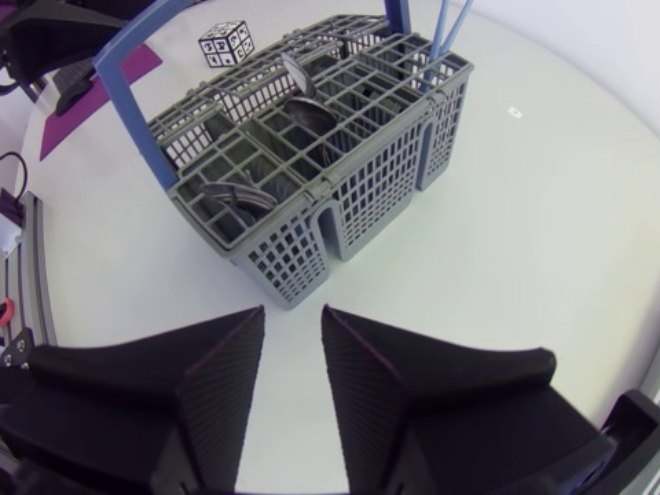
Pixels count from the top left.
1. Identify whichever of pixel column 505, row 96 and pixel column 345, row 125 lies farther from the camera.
Pixel column 505, row 96
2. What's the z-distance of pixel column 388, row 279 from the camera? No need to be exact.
Around 250 millimetres
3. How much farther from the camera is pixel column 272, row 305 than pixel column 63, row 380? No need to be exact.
Around 218 millimetres
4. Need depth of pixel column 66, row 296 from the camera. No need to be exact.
Around 277 millimetres
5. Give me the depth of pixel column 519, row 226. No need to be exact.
Around 255 millimetres
